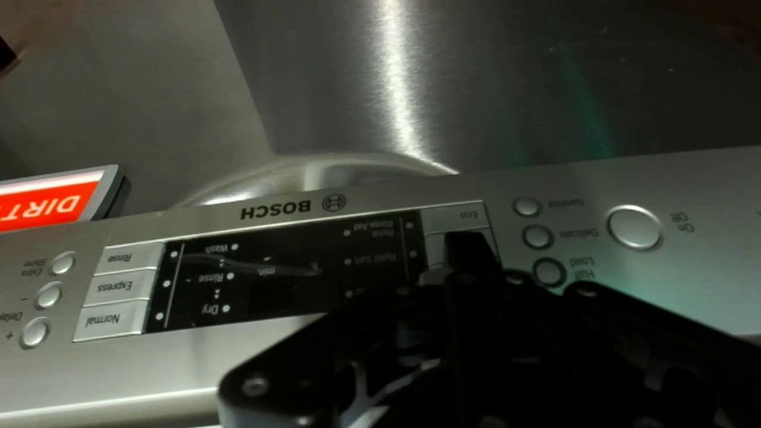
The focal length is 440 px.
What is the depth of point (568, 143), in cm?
24.6
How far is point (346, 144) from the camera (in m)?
0.268
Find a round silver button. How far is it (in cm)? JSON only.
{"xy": [634, 227], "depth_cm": 18.6}
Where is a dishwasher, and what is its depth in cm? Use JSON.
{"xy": [333, 71], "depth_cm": 33.4}
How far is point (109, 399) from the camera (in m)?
0.164
